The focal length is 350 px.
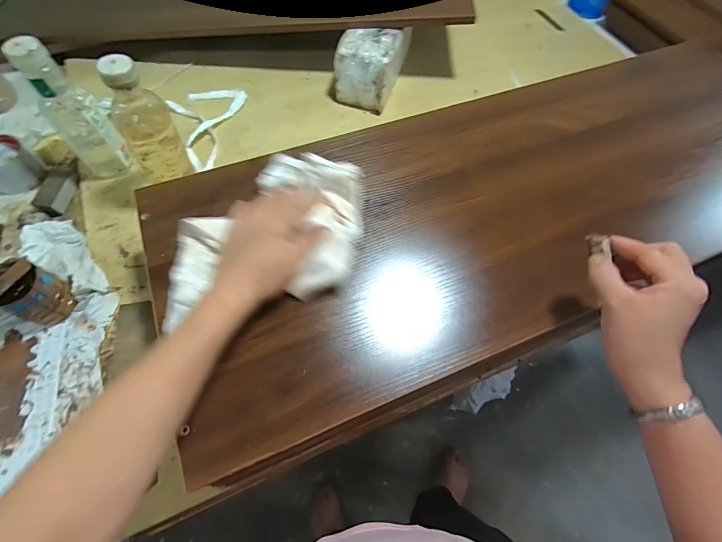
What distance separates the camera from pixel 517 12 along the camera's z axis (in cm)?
87.9

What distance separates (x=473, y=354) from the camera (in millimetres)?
361

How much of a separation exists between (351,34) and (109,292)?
58.9 centimetres

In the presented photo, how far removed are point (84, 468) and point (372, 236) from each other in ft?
1.056

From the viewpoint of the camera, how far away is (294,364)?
0.351m

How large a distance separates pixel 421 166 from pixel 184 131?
0.454 meters

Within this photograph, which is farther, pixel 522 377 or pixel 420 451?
pixel 522 377

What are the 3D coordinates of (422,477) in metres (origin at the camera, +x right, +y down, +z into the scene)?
(0.200, 0.672, 1.155)

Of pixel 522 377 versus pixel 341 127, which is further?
pixel 522 377

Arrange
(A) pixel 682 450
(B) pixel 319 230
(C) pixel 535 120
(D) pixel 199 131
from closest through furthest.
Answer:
(A) pixel 682 450 → (B) pixel 319 230 → (C) pixel 535 120 → (D) pixel 199 131

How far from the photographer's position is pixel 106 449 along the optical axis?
22.6cm

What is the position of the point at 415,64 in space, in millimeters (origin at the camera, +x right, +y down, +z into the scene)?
(119, -451, 774)

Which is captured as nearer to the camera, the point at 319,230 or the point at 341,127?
the point at 319,230

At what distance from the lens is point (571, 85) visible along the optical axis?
0.584 m

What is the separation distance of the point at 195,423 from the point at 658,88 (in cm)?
81.3

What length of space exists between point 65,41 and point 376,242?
0.905m

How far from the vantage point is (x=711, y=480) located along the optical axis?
0.827 feet

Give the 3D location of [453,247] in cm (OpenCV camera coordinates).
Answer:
(11.1, -2.8, 42.5)

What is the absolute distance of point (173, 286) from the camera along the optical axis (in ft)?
1.201

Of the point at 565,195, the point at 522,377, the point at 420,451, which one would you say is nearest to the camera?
the point at 565,195

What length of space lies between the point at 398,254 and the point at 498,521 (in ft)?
3.981

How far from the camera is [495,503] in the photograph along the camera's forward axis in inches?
47.05

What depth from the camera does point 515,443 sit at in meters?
1.261
